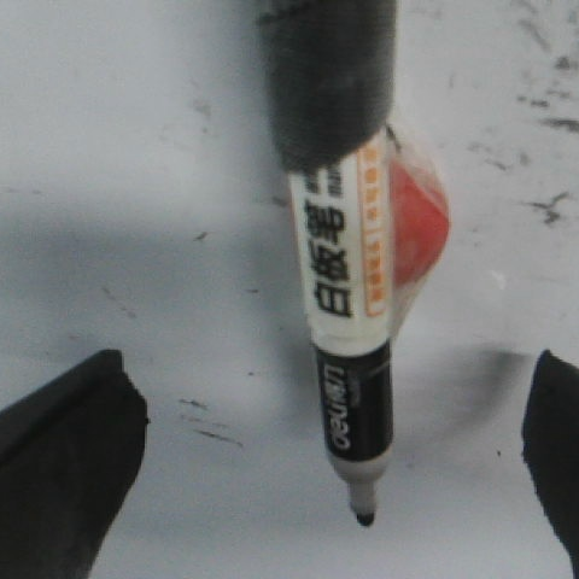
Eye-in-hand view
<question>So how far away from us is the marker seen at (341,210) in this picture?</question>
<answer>Somewhere near 3.4 inches.</answer>
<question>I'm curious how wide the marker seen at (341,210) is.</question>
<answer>I'd put it at 0.5 inches.</answer>
